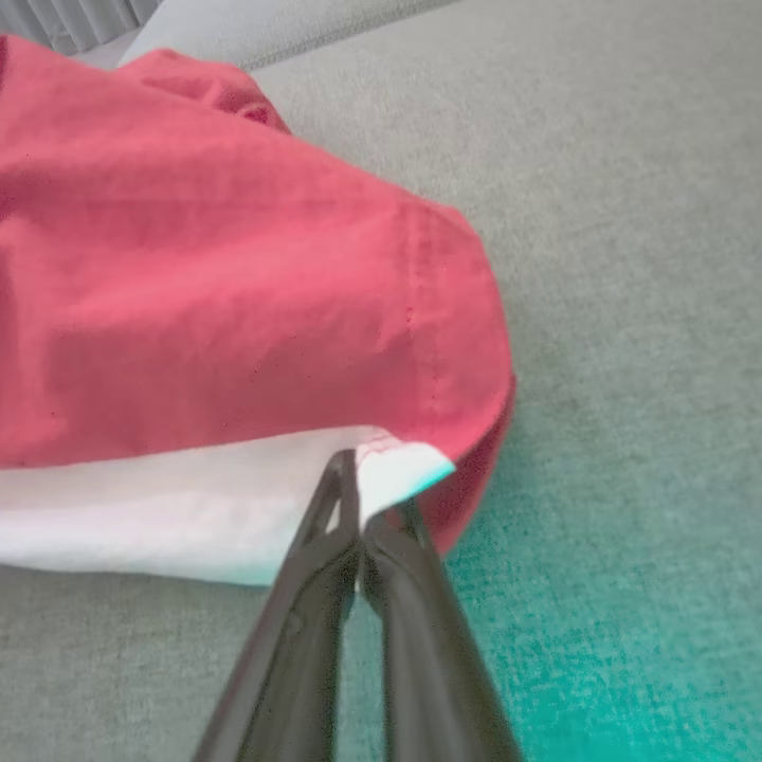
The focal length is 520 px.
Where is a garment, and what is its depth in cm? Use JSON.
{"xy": [80, 305], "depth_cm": 10.9}
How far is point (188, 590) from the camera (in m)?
0.117
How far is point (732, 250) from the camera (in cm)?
12.6
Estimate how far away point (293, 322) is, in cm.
10.1
